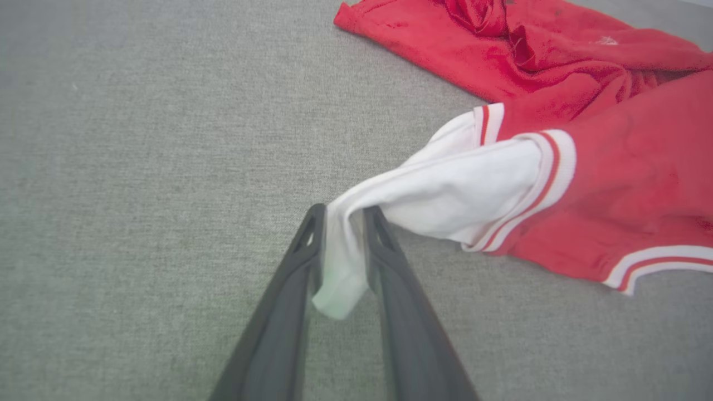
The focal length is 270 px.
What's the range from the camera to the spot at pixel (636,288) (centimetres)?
about 15.0 cm

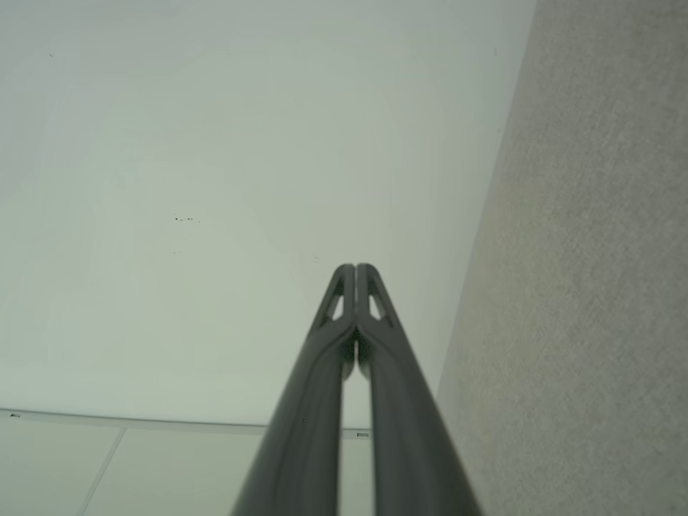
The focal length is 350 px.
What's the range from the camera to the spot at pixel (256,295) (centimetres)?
about 79.4 cm

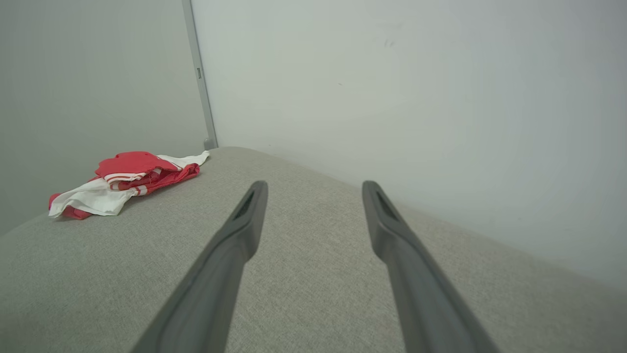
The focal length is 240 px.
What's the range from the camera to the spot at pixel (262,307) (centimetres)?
about 24.1 cm

